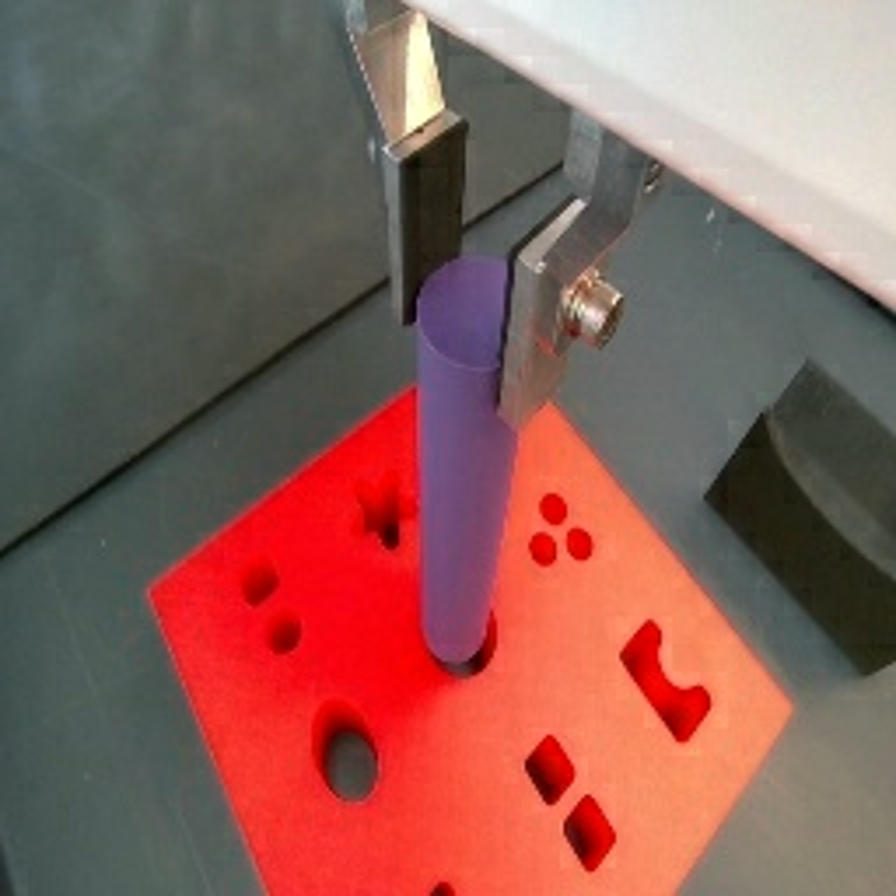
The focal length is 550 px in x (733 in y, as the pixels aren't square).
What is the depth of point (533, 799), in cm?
24.2
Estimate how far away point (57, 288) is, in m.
0.320
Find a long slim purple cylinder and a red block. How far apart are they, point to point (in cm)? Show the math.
Long slim purple cylinder: at (467, 453), depth ≈ 15.6 cm
Red block: at (610, 722), depth ≈ 25.8 cm
Difference in the image plane ≈ 12.1 cm
Depth difference = 25.8 - 15.6 = 10.2 cm
Distance = sqrt(difference in the image plane^2 + depth difference^2) = sqrt(12.1^2 + 10.2^2) = 15.8 cm
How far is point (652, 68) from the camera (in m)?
0.065
